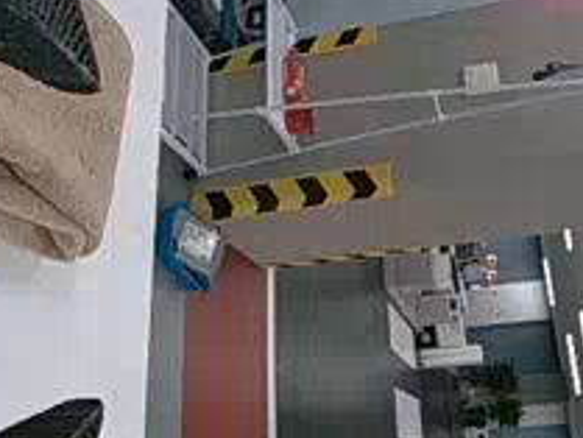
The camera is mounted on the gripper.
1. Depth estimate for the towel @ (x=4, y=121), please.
0.32 metres
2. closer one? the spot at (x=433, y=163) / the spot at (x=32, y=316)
the spot at (x=32, y=316)
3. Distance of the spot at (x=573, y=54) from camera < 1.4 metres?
no
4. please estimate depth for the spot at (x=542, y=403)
12.12 metres
